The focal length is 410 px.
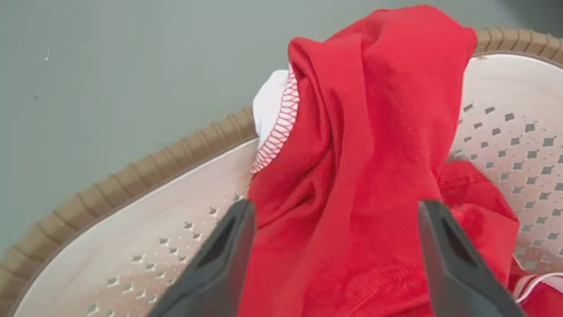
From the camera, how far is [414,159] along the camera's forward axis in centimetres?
17.8

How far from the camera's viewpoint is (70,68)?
33.4 centimetres

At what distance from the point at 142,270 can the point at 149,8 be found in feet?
0.77

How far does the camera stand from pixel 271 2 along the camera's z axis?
37.3 cm

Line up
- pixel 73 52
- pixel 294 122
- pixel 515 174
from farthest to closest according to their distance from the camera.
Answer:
pixel 73 52 → pixel 515 174 → pixel 294 122

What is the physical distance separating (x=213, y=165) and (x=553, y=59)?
176 mm

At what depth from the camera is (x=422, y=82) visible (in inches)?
6.75

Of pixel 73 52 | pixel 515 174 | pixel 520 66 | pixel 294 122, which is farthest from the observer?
pixel 73 52

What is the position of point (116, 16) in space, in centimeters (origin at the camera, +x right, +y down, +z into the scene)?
(-12.9, -11.2, 35.4)

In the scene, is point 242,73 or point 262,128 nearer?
point 262,128

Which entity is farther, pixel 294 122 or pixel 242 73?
pixel 242 73

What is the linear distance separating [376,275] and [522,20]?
0.33 meters

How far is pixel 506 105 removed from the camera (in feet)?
0.73

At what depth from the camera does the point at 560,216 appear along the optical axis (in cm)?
22.6

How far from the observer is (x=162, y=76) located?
0.34 meters

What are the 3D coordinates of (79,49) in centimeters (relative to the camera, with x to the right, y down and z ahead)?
(-15.3, -8.2, 34.0)

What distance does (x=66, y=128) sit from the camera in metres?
0.32

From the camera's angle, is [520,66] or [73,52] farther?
[73,52]

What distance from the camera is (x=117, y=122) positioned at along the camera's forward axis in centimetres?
32.0

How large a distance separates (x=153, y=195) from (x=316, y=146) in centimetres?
7.1

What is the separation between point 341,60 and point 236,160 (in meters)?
0.06

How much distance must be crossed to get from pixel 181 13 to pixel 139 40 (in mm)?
41

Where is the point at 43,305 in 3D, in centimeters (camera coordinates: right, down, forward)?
(-8.8, 5.5, 15.7)
